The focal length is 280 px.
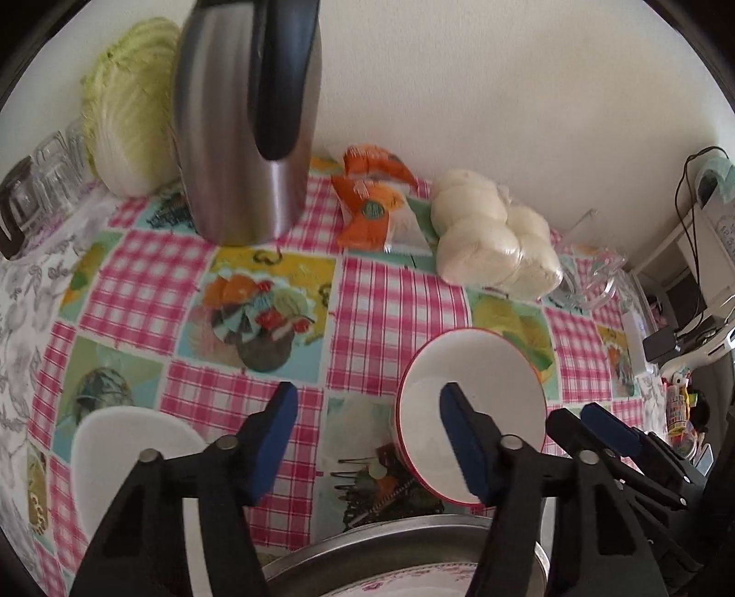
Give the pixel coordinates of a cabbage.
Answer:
(129, 106)

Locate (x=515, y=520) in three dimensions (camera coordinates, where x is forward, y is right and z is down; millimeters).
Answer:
(45, 34, 47)

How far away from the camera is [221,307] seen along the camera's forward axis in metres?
0.21

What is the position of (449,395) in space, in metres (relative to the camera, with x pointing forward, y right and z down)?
(0.106, 0.033, 0.031)

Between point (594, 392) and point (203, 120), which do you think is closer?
point (203, 120)

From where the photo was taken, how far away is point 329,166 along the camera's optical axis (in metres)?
0.33

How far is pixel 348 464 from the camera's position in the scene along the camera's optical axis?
0.18m

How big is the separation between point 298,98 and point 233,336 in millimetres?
170

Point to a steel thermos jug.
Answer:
[239,138]

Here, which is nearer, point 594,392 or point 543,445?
point 543,445

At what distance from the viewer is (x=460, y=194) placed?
0.820 ft

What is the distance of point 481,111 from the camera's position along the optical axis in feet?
0.93

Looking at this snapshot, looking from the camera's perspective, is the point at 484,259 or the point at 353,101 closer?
the point at 484,259

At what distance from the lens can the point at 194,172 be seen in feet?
0.58

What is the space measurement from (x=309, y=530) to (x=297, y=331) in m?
0.15

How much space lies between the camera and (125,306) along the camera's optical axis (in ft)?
0.60

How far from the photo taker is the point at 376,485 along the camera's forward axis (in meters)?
0.17

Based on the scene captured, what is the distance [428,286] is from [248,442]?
0.22 meters

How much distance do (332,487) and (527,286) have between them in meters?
0.26
